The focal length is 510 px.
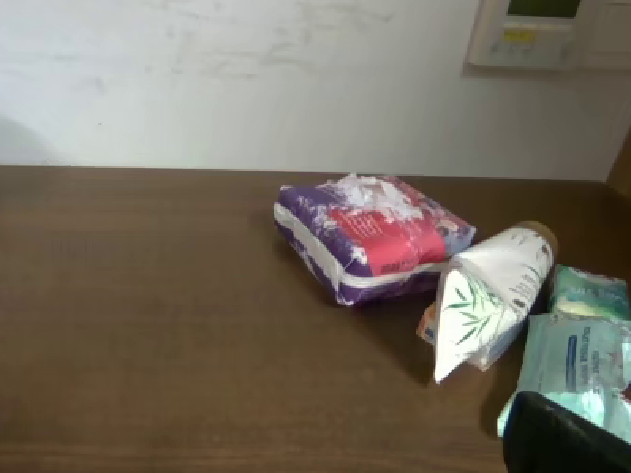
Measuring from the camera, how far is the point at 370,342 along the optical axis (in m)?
0.383

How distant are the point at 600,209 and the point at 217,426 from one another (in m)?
0.572

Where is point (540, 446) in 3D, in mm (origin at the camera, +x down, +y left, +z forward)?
(35, -36, 90)

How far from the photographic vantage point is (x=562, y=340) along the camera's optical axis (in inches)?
13.86

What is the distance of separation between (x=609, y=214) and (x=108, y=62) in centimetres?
61.7

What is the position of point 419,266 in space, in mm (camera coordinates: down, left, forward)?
(23, -77, 406)

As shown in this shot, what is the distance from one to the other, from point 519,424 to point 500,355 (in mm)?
312

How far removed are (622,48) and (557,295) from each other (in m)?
0.417

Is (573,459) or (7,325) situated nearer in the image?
(573,459)

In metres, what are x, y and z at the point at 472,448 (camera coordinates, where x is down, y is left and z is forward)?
(0.123, -0.089, 0.314)

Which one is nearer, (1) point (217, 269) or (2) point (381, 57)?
(1) point (217, 269)

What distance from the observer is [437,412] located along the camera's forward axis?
0.333m

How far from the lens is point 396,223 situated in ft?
1.349

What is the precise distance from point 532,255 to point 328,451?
0.238 metres

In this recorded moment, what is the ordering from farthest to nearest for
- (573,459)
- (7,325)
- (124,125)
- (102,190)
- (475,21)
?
(475,21)
(124,125)
(102,190)
(7,325)
(573,459)

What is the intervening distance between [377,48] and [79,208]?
0.379 metres

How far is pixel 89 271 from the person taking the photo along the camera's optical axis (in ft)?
1.333

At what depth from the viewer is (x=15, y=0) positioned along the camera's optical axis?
0.486 metres

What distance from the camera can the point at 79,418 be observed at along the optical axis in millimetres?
282

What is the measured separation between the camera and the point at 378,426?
1.039ft

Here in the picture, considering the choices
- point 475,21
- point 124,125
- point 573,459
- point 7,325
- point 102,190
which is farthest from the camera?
point 475,21

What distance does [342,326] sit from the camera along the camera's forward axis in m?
0.392

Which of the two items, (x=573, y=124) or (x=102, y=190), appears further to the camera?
(x=573, y=124)
